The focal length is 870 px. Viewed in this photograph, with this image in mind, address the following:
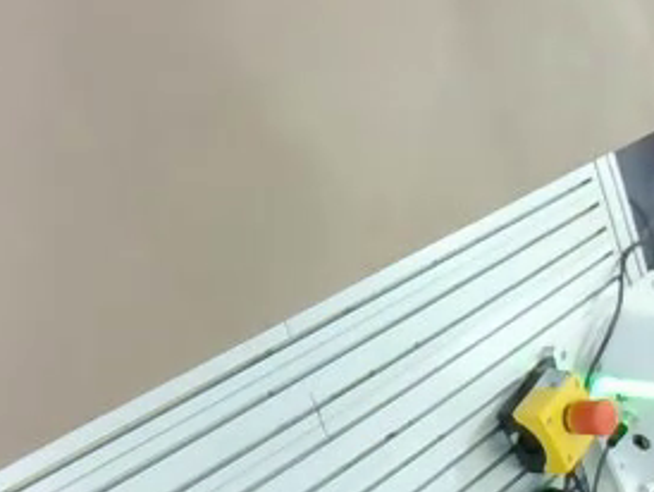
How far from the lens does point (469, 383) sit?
0.82 m

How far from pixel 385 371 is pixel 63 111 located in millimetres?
405

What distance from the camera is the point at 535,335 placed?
2.913 ft

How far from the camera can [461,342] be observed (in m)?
0.82

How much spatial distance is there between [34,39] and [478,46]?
360 millimetres

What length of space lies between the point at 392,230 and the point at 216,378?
0.18m

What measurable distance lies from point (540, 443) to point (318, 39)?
1.524 ft

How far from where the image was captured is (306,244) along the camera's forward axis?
1.780 ft

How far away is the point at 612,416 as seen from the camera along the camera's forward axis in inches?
31.04

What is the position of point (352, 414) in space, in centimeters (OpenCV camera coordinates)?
(2.2, 14.2, 72.9)

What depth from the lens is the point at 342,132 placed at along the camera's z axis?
1.873 ft

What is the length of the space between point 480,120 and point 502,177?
48mm

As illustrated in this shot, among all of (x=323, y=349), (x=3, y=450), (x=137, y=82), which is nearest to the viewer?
(x=3, y=450)

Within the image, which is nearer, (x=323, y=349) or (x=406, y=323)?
(x=323, y=349)

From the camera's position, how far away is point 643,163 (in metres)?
2.44

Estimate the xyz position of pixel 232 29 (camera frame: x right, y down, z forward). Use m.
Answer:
(-0.056, -0.135, 0.526)

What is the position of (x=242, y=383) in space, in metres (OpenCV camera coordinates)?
(-0.065, 0.106, 0.664)

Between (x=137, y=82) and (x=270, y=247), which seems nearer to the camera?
(x=137, y=82)

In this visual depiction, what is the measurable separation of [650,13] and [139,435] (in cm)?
66.7

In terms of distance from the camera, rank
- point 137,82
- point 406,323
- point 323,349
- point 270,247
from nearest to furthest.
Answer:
point 137,82
point 270,247
point 323,349
point 406,323

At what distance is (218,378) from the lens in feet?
2.14

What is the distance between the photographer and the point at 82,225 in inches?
17.73
